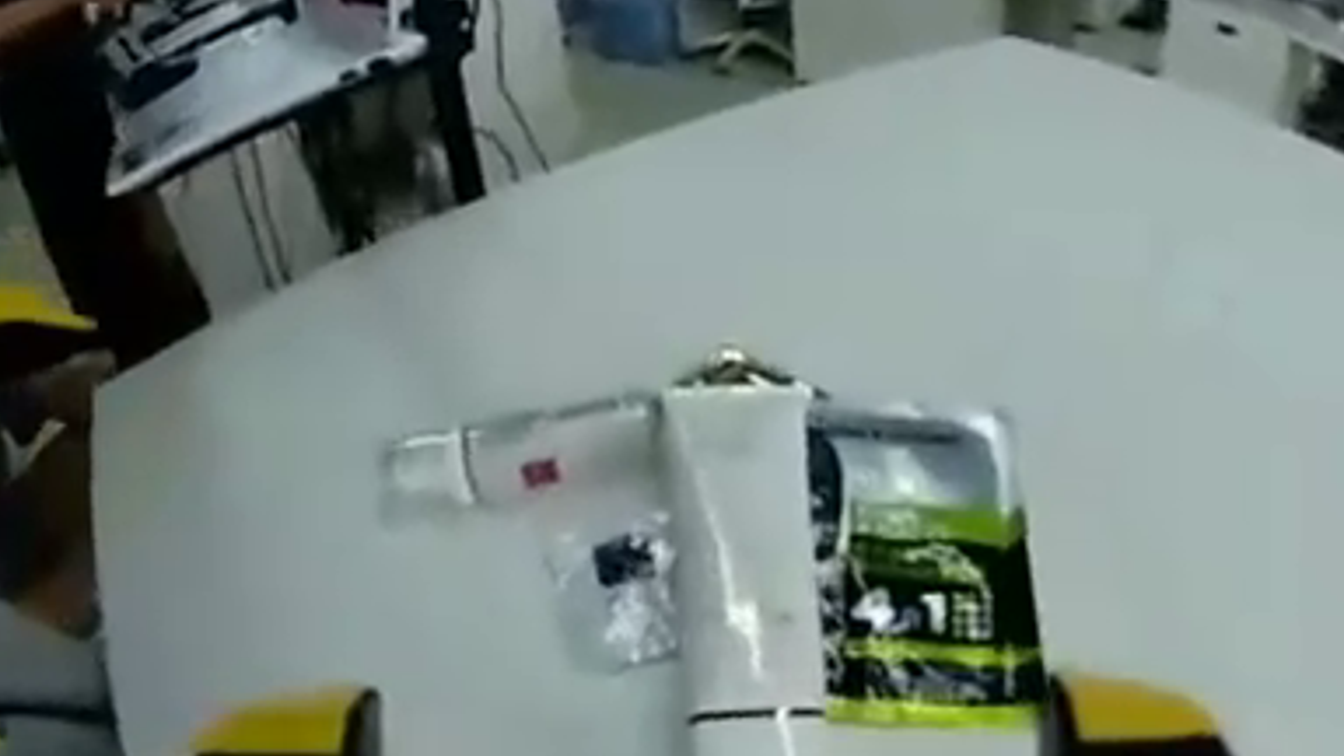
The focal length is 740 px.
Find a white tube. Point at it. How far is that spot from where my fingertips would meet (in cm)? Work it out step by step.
Where the fingertips would meet: pixel (768, 665), depth ≈ 12.8 cm
White tube: pixel (733, 442), depth ≈ 28.7 cm
Forward = object depth − fingertip depth = 28.7 − 12.8 = 15.9 cm
Right of the fingertips ≈ -0.1 cm
Down from the fingertips ≈ -2.5 cm
Total distance = √(forward² + right² + down²) = √(15.9² + (-0.1)² + (-2.5)²) = 16.1 cm
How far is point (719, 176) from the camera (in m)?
0.556
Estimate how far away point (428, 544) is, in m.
0.286
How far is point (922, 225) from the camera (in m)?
0.474
